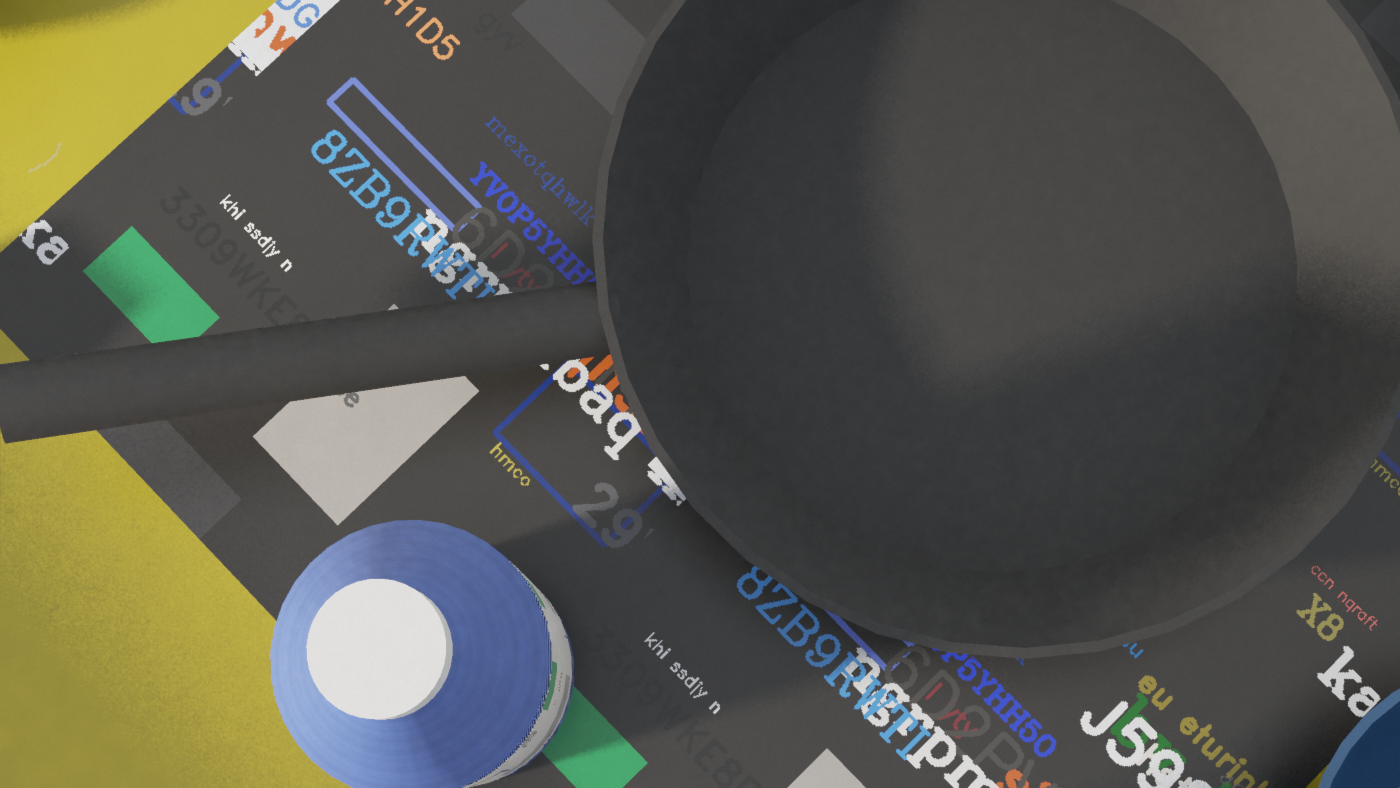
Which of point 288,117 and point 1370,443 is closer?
point 1370,443

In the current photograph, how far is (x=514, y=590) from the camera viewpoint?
52.4cm

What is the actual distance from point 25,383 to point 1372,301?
38.2 cm

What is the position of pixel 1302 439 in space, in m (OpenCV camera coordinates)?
(0.176, 0.013, 0.642)

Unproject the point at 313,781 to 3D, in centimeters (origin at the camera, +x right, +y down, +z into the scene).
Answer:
(-11.4, 11.4, 64.8)

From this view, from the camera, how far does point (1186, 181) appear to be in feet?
2.21

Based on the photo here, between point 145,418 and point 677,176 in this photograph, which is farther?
point 677,176

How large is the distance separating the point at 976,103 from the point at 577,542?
18.2 cm

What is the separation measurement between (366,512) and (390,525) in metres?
0.13

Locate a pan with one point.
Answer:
(941, 305)

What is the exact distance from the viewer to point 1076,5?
26.82 inches

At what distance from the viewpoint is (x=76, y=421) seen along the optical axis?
59.6 cm

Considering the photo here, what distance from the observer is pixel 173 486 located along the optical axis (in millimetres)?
661

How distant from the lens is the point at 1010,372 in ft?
2.18

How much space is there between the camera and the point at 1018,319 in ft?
2.19

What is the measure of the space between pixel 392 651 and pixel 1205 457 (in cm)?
29.0

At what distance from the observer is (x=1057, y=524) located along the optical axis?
65.6 centimetres

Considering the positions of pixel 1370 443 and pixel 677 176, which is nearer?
pixel 1370 443
